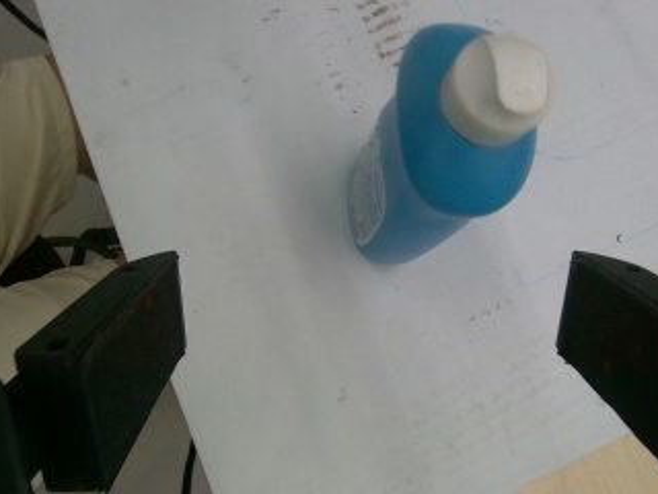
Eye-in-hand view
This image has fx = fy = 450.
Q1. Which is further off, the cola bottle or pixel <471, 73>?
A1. This photo doesn't show any cola bottle.

